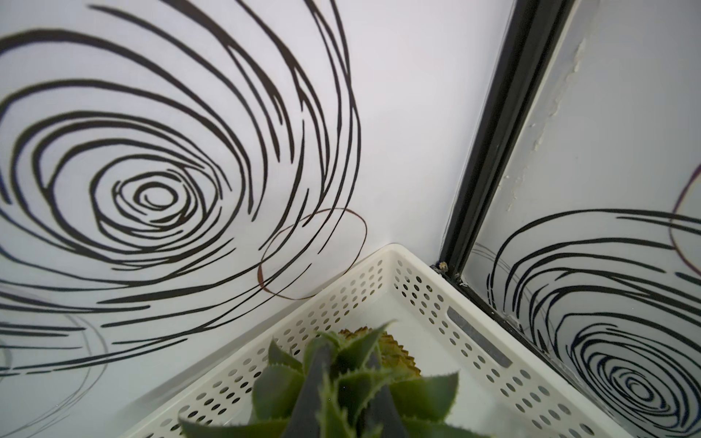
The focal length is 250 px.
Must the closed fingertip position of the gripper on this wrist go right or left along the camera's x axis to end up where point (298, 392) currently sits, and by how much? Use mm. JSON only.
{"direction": "left", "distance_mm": 17}

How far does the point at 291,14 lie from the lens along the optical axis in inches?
5.38

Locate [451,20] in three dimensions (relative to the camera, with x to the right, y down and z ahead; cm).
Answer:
(8.3, -14.0, 18.6)

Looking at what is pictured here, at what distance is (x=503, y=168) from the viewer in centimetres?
28.4

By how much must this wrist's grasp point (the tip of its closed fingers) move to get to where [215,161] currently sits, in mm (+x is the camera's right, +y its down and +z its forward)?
(-84, -85, 65)

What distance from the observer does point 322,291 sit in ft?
0.92

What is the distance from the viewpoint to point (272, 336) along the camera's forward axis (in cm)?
25.0

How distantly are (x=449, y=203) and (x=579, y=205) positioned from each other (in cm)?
13.0

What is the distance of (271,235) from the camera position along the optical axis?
0.21 meters

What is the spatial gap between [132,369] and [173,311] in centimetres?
7.0

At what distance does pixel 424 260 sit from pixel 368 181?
207 mm

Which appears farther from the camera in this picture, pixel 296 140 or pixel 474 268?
pixel 474 268

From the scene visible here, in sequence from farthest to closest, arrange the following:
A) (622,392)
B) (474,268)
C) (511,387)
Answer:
(474,268), (622,392), (511,387)

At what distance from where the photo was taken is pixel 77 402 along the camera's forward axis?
0.21m

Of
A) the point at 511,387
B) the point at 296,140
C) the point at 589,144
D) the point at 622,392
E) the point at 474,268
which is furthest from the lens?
the point at 474,268

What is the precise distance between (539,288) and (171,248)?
39.4 centimetres

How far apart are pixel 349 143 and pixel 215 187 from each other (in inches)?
4.20

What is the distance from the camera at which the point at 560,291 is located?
280 millimetres

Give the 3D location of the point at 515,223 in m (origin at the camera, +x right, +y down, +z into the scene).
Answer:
(0.212, 0.006, 0.301)

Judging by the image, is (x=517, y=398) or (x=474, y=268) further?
(x=474, y=268)

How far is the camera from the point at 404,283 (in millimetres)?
319

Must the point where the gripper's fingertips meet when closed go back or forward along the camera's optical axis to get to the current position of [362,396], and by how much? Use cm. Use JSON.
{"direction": "back", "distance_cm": 2.2}

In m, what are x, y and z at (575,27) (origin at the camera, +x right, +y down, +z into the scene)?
(0.189, -0.144, 0.198)

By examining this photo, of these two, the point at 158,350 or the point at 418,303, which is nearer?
the point at 158,350

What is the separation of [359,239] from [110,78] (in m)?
0.23

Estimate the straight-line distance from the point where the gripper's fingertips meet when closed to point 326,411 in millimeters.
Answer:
27

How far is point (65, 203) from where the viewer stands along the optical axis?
0.13 m
